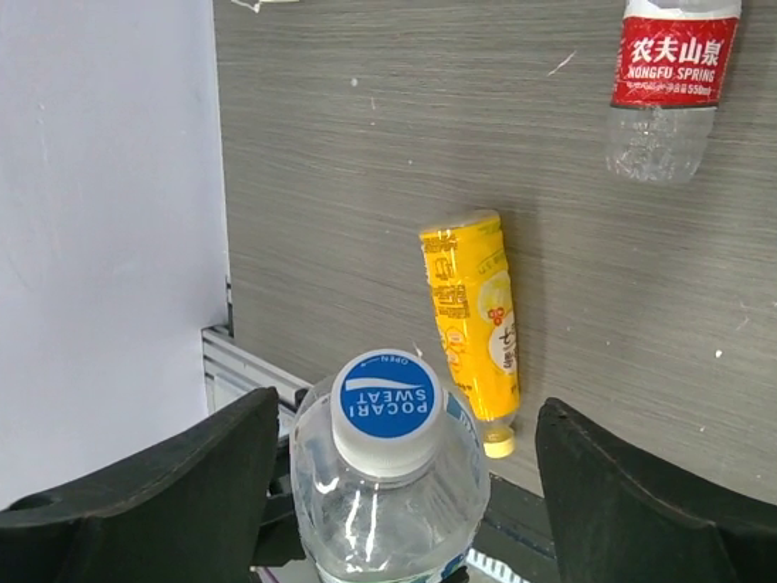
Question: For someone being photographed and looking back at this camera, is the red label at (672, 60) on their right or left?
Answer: left

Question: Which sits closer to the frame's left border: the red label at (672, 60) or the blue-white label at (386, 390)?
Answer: the blue-white label

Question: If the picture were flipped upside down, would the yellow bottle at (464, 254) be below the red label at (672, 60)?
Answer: no

